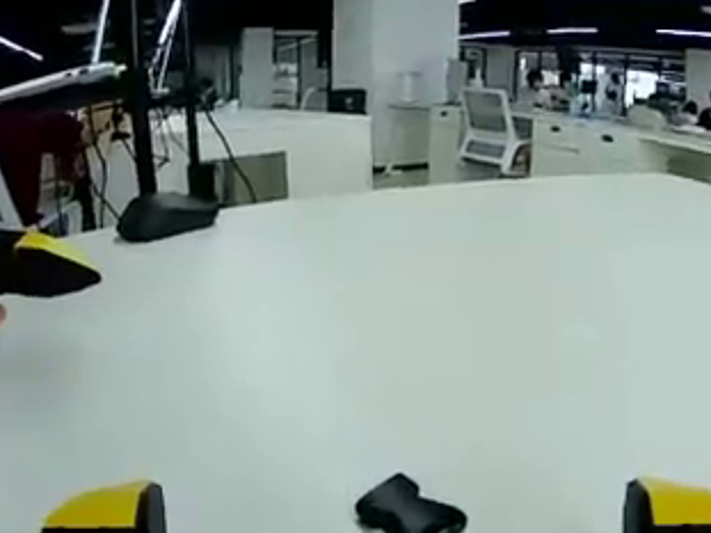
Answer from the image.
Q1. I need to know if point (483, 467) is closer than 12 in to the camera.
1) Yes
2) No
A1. 1) Yes

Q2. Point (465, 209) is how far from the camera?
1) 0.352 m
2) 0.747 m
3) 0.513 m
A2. 3) 0.513 m

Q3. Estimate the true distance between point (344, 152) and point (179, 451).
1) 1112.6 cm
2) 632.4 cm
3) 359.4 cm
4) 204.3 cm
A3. 4) 204.3 cm

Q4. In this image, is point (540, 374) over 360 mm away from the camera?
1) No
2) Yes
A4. 1) No

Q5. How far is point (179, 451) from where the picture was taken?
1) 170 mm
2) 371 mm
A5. 1) 170 mm

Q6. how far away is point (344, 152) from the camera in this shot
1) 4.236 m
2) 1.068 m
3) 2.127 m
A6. 3) 2.127 m

